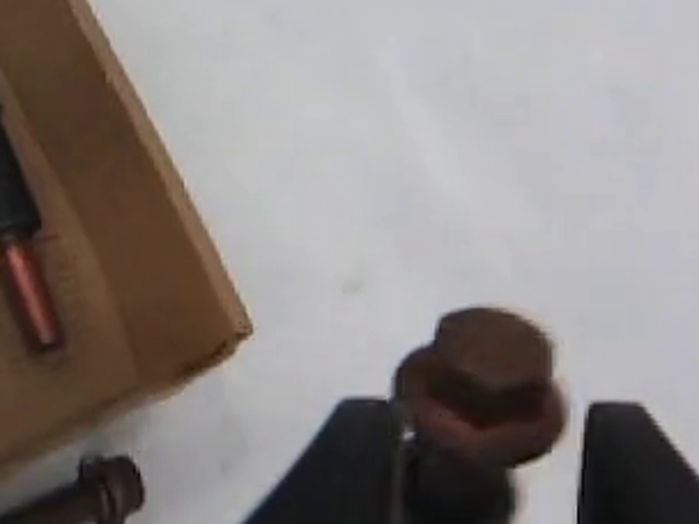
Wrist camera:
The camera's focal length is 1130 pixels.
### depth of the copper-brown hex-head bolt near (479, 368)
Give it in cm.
12.1 cm

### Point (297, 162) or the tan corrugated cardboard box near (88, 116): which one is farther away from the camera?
point (297, 162)

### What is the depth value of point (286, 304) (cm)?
35.6 cm

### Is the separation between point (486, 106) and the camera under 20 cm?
no

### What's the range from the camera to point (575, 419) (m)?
0.400 m

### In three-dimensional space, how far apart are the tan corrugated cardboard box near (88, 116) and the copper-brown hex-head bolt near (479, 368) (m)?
0.218 m

